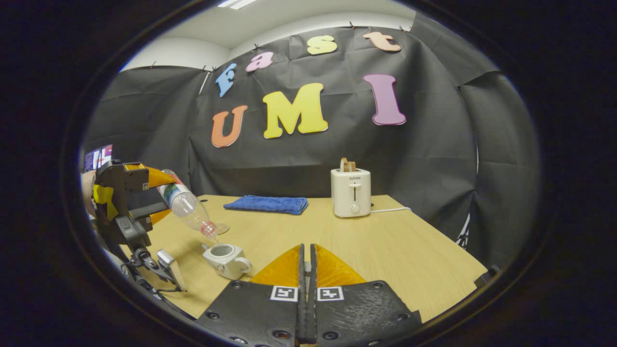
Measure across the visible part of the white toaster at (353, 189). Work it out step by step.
Physical size ≈ 12.3 cm
Endpoints: (331, 190), (370, 189)
Size in the image = √((370 − 331)² + (190 − 189)²) = 39 px
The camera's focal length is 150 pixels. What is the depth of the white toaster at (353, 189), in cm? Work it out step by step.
Distance = focal length × physical size / size in the image = 150 × 12.3 / 39 = 47.3 cm
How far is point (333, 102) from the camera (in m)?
0.633
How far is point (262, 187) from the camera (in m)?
0.793
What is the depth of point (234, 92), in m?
0.843
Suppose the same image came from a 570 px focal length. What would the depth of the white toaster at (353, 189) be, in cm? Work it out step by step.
Distance = focal length × physical size / size in the image = 570 × 12.3 / 39 = 179.8 cm
